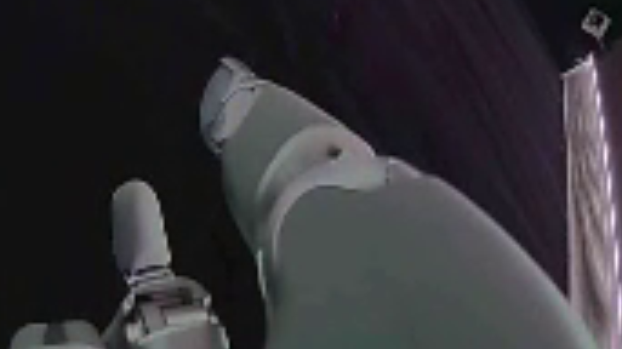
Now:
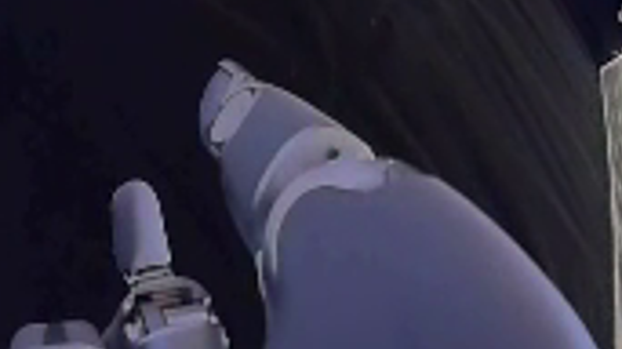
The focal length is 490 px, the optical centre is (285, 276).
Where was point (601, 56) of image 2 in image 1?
[564, 62]
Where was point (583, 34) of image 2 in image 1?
[547, 39]
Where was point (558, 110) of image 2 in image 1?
[518, 113]
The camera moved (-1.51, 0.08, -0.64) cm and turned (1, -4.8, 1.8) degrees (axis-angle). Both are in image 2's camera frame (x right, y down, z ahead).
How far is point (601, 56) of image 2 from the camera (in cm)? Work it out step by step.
Same point in image 1: (564, 62)
Lens distortion: too large to triangulate
Estimated depth ~ 255.4 cm
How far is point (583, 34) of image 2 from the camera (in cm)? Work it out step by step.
Same point in image 1: (547, 39)
Lens distortion: too large to triangulate
Estimated depth ~ 252.9 cm
